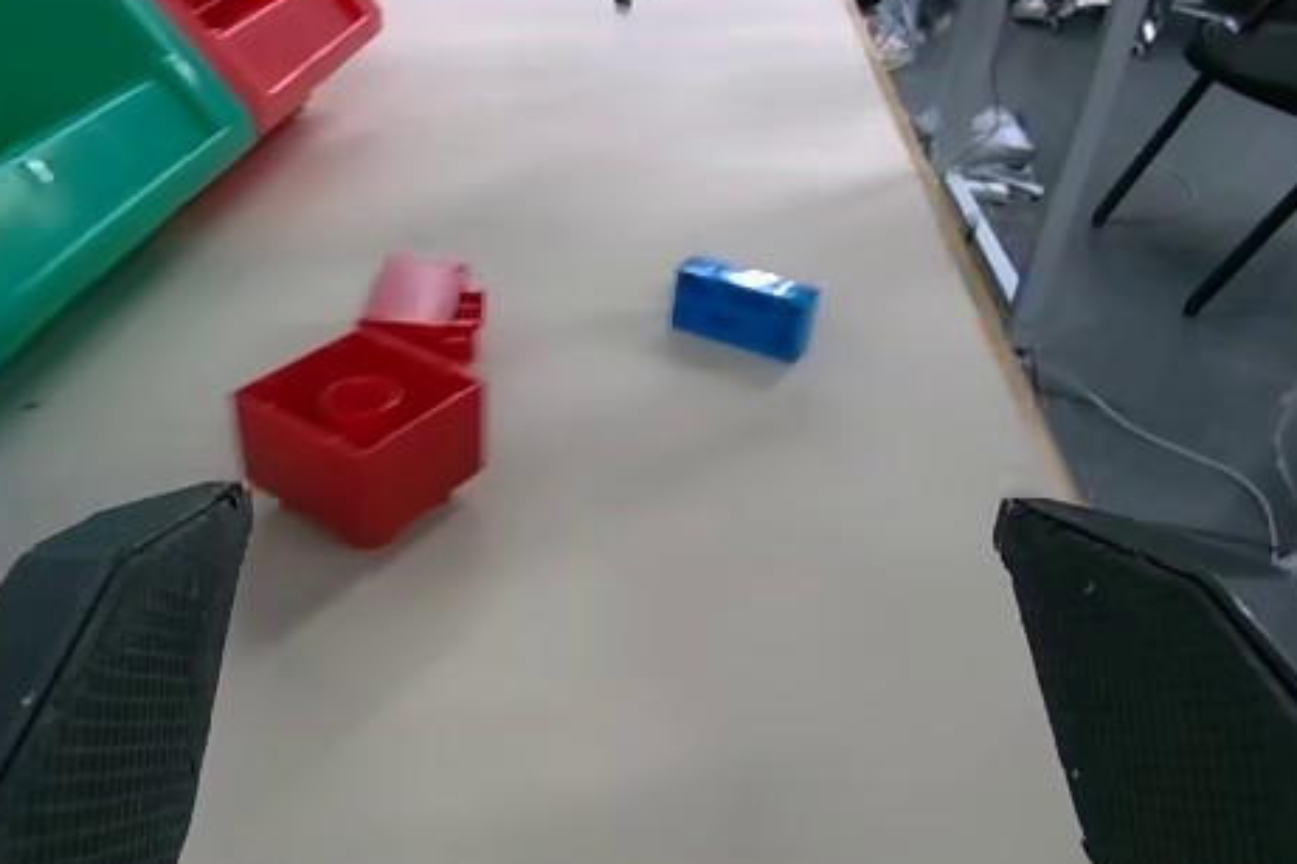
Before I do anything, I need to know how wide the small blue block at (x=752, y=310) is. 1.7 cm
